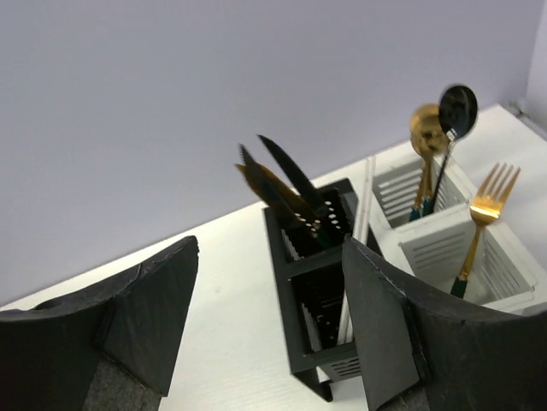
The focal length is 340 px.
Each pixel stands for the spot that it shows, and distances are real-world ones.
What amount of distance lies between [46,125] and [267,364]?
0.420m

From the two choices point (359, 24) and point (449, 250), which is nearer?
point (449, 250)

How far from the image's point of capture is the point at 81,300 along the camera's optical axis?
0.258ft

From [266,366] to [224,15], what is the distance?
0.421 meters

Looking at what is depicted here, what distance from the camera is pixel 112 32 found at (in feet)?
1.236

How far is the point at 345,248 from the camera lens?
0.142 m

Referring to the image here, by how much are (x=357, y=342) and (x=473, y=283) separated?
309 millimetres

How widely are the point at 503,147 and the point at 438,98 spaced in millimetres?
119

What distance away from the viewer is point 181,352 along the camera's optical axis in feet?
1.523

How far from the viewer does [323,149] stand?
545 millimetres

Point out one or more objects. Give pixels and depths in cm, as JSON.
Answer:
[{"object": "white stick", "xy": [363, 211], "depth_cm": 33.5}, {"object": "black container", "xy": [282, 248], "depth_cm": 35.6}, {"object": "joined white container", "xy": [436, 248], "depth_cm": 32.4}, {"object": "gold fork", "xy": [483, 215], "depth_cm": 29.3}]

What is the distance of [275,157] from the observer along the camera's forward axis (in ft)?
1.213

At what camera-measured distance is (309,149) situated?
0.540 metres

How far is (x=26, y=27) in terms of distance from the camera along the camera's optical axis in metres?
0.360

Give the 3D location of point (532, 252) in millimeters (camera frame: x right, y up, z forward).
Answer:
(294, -56, 389)

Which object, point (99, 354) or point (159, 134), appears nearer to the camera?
point (99, 354)

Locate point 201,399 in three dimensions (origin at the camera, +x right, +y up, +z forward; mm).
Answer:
(-98, -243, 415)

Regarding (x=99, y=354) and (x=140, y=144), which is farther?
(x=140, y=144)
